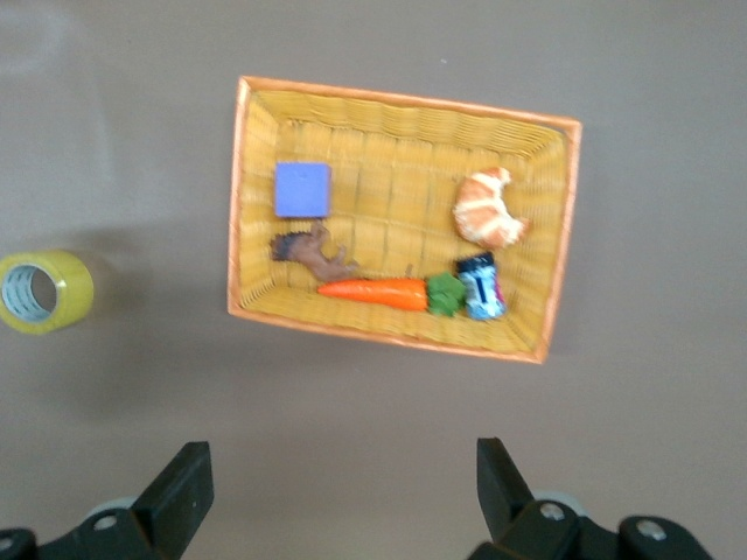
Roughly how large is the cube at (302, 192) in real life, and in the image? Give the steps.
Actual span ≈ 6.4 cm
Edges: (302, 162), (302, 217)
Apparent span = 217 - 162 = 55 px
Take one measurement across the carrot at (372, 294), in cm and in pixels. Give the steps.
Actual span ≈ 13.7 cm
Edges: (321, 294), (426, 294)
Apparent span = 426 - 321 = 105 px
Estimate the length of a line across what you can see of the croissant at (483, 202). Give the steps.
Actual span ≈ 9.4 cm
Edges: (472, 173), (501, 246)
Apparent span = √((501 - 472)² + (246 - 173)²) = 79 px
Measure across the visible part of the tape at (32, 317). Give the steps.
Actual span ≈ 10.3 cm
Edges: (47, 251), (47, 331)
Apparent span = 331 - 251 = 80 px
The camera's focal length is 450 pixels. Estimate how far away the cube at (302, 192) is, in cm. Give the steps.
Depth = focal length · actual span / apparent span = 450 · 6.4 / 55 = 52.4 cm
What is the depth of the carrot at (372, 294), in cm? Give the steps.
Depth = focal length · actual span / apparent span = 450 · 13.7 / 105 = 58.7 cm
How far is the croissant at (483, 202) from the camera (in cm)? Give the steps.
Depth = focal length · actual span / apparent span = 450 · 9.4 / 79 = 53.5 cm
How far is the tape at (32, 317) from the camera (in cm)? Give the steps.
Depth = focal length · actual span / apparent span = 450 · 10.3 / 80 = 57.9 cm
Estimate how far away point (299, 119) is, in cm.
56.1
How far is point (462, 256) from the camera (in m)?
0.587
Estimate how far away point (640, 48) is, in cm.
54.3
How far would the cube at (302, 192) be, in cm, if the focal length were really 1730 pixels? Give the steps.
Depth = focal length · actual span / apparent span = 1730 · 6.4 / 55 = 201.3 cm
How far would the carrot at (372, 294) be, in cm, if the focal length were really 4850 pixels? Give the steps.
Depth = focal length · actual span / apparent span = 4850 · 13.7 / 105 = 632.8 cm
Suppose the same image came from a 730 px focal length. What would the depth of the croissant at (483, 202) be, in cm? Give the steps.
Depth = focal length · actual span / apparent span = 730 · 9.4 / 79 = 86.9 cm
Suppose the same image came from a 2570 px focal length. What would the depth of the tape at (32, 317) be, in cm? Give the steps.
Depth = focal length · actual span / apparent span = 2570 · 10.3 / 80 = 330.9 cm
